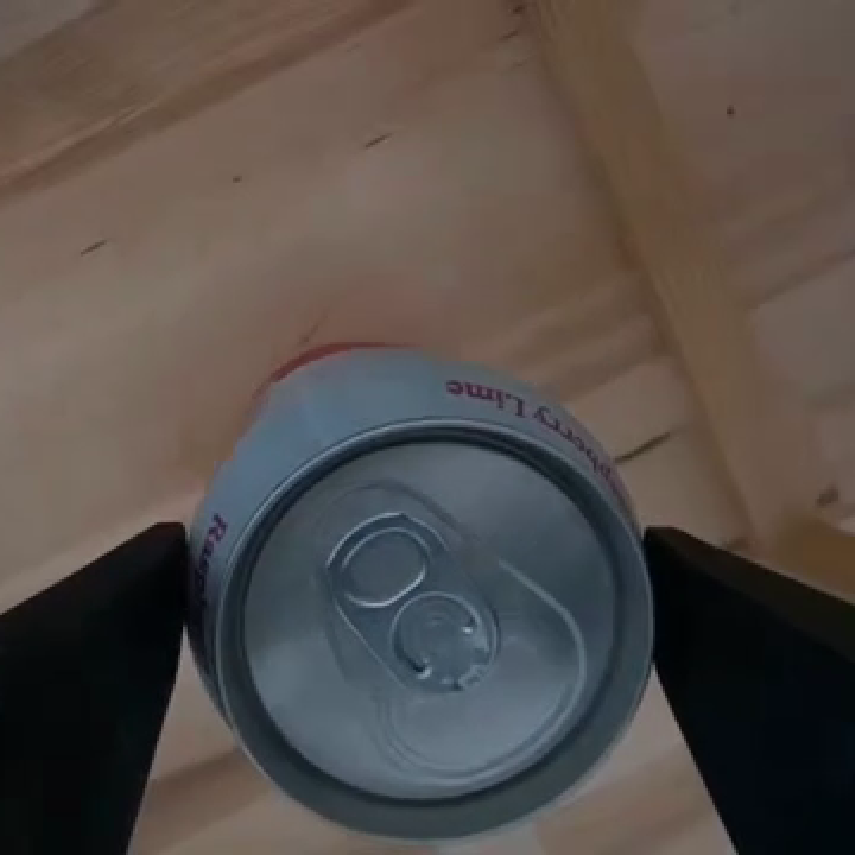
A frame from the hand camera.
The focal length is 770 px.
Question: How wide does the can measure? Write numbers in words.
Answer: Sixty millimetres.

